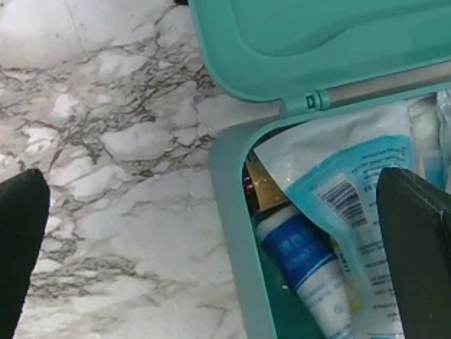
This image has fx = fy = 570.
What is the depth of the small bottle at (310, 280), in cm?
31.8
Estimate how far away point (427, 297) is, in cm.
11.3
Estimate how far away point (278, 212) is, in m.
0.328
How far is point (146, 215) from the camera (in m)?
0.343
